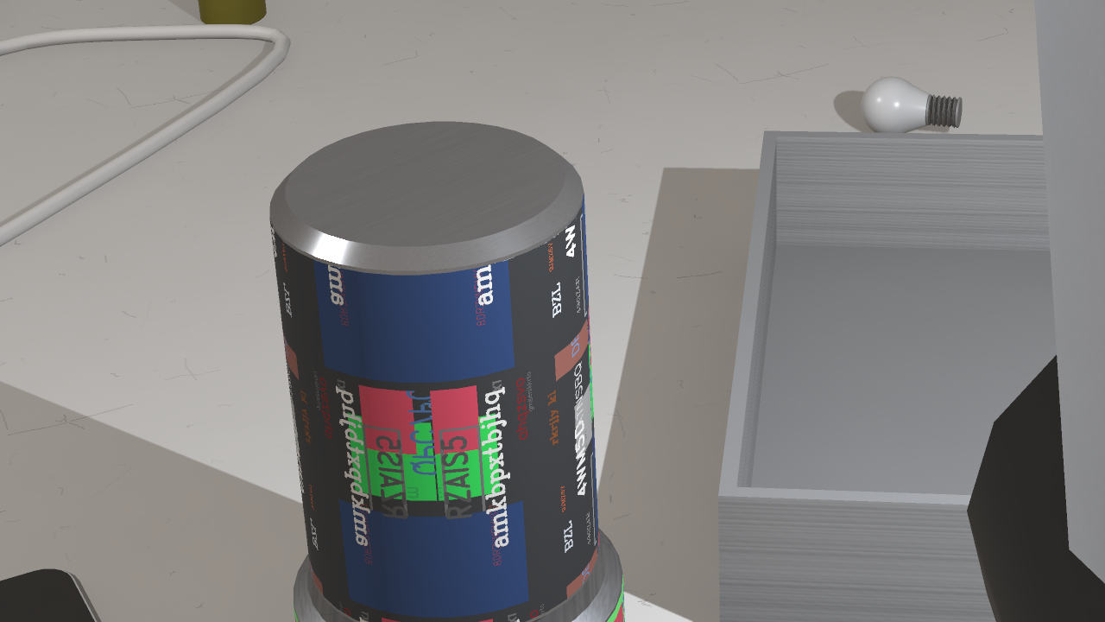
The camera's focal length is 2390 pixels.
Question: Depth of the spot at pixel (804, 319) from the viewer? Tell me briefly.
Answer: Relative to the camera, the spot at pixel (804, 319) sits at a depth of 781 mm.

Question: Calculate the distance from the bulb seen at (906, 107) to the can seen at (440, 372). Tell me briefly.
Answer: Between the bulb seen at (906, 107) and the can seen at (440, 372), the distance is 392 mm.

Question: In terms of distance from the camera, by what margin does the bulb seen at (906, 107) exceed the can seen at (440, 372)? Tell me briefly.
Answer: Depth-wise, the bulb seen at (906, 107) exceeds the can seen at (440, 372) by 347 mm.

Question: At what distance from the camera does the spot at pixel (835, 168) appear? Tell me briefly.
Answer: Looking through the camera, the spot at pixel (835, 168) is about 809 mm away.

Question: The spot at pixel (579, 360) is how far from the camera? Tell me briefly.
Answer: The spot at pixel (579, 360) sits 569 mm from the camera.

Question: Is the spot at pixel (975, 96) more in the foreground than the spot at pixel (600, 364)? Reply YES or NO.
Answer: NO.

